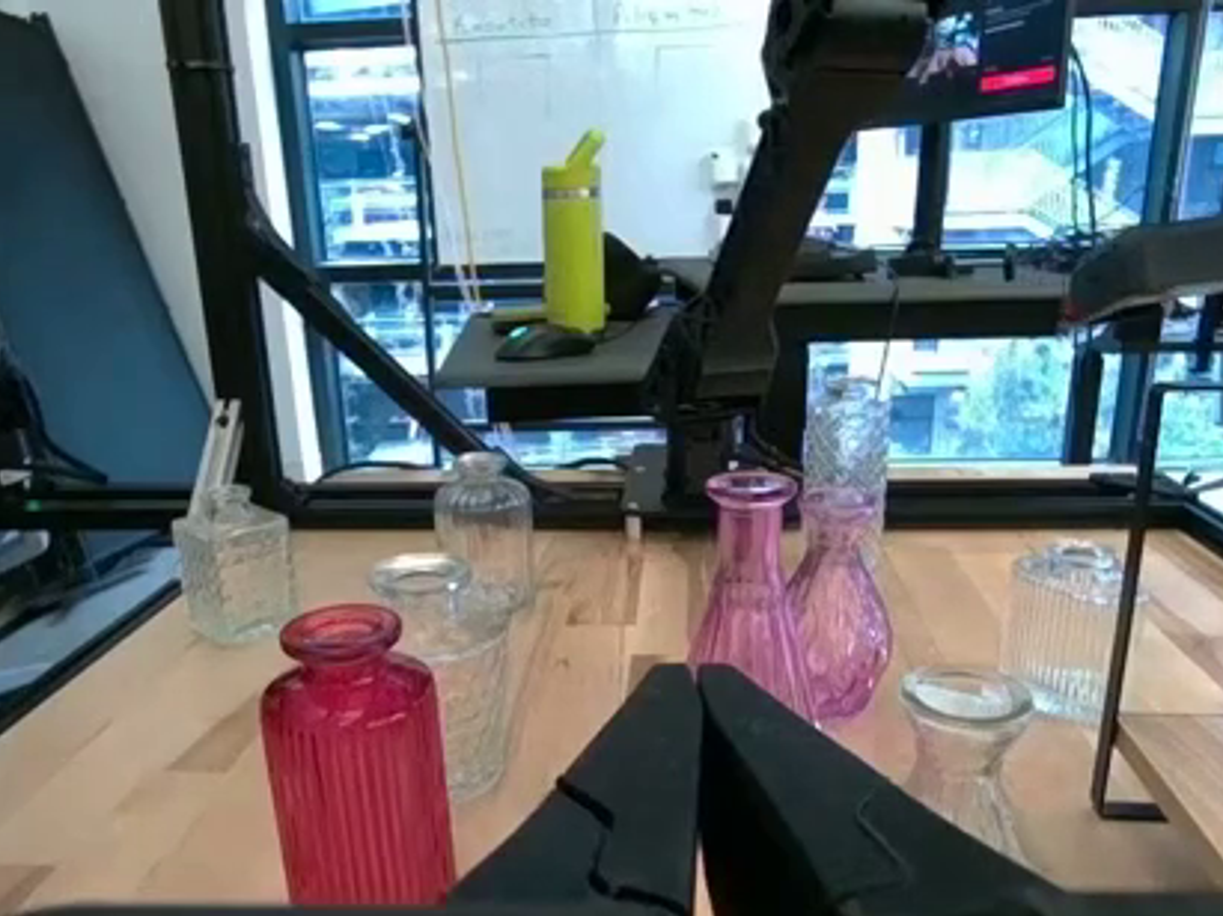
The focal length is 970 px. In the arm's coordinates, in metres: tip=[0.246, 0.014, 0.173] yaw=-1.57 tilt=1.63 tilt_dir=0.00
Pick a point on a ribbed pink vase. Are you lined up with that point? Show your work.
Ribbed pink vase: pixel (745, 637)
Going straight down, the gripper lands: below the image
Offset right in the image ~ 0.040 m
Offset up in the image ~ 0.256 m
Image right, in the arm's axes = (cos(yaw), sin(yaw)) = (cos(-1.57), sin(-1.57)) = (0.001, -1.000)
Image up, in the arm's axes = (-sin(yaw), cos(yaw)) = (1.000, 0.001)
Move = offset right * image right + offset up * image up = 0.040 * (0.001, -1.000) + 0.256 * (1.000, 0.001) = (0.256, -0.040) m
Goal = tip + move = (0.246, 0.014) + (0.256, -0.040) = (0.502, -0.026) m
Length of the move = sqrt(0.256**2 + (-0.040)**2) = 0.259 m
Lined up (within 0.02 m)? 0.259 >= 0.02, so no
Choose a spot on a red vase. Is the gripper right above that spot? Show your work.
Red vase: pixel (346, 712)
Going straight down, the gripper lands: below the image
Offset right in the image ~ -0.087 m
Offset up in the image ~ 0.147 m
Image right, in the arm's axes = (cos(yaw), sin(yaw)) = (cos(-1.57), sin(-1.57)) = (0.001, -1.000)
Image up, in the arm's axes = (-sin(yaw), cos(yaw)) = (1.000, 0.001)
Move = offset right * image right + offset up * image up = -0.087 * (0.001, -1.000) + 0.147 * (1.000, 0.001) = (0.147, 0.087) m
Goal = tip + move = (0.246, 0.014) + (0.147, 0.087) = (0.393, 0.101) m
Length of the move = sqrt(0.147**2 + 0.087**2) = 0.171 m
Lined up (within 0.02 m)? 0.171 >= 0.02, so no
